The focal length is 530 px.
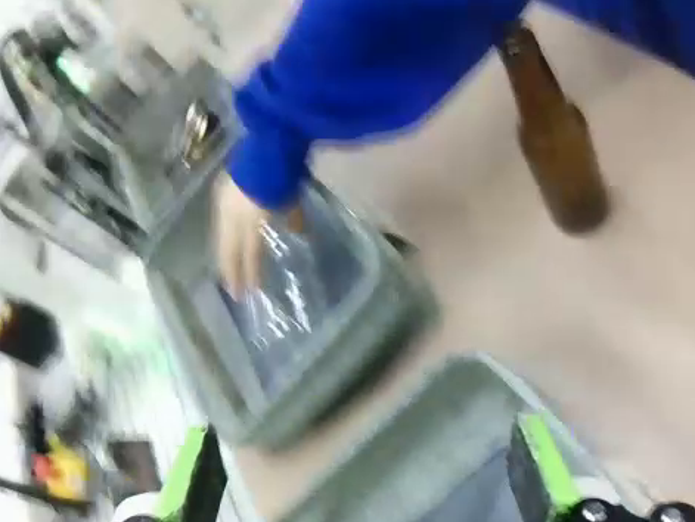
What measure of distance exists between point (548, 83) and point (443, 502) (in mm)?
307

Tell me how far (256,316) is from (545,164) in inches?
13.79

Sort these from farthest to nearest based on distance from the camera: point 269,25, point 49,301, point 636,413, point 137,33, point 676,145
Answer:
point 137,33, point 269,25, point 49,301, point 676,145, point 636,413

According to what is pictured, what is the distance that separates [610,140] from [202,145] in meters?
0.577

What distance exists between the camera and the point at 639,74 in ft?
1.505

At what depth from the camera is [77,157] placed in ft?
7.503

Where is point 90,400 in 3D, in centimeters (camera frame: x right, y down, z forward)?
(-48.1, 25.5, 89.7)

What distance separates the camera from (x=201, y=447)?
133 millimetres

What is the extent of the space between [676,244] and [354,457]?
299 millimetres

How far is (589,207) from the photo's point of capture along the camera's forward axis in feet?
1.284

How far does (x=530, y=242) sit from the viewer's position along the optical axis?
0.446 m

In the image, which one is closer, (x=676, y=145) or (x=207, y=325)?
(x=676, y=145)

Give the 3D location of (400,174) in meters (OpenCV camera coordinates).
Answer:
(0.057, -0.093, 0.569)

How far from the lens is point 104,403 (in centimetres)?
90.0

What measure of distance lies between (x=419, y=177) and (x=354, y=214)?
136 millimetres

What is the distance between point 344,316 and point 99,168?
7.794ft

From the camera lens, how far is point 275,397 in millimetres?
412

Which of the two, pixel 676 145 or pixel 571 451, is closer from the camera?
pixel 571 451

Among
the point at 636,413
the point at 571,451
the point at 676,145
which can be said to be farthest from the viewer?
the point at 676,145

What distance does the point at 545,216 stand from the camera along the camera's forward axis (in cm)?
45.0

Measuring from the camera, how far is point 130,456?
683 mm

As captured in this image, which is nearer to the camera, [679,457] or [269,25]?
[679,457]

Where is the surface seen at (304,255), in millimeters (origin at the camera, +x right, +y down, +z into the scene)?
(-47, -6, 582)
